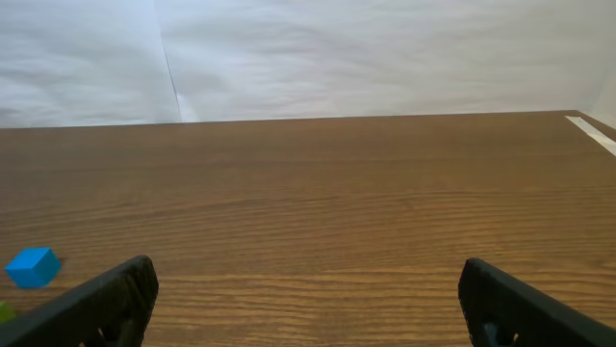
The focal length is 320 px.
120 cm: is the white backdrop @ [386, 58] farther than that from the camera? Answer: No.
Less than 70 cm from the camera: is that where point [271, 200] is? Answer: Yes.
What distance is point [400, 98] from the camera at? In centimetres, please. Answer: 63.3
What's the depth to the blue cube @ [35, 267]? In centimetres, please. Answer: 29.9
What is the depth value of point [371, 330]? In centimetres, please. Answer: 26.2
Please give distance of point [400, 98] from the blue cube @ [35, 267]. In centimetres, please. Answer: 61.0
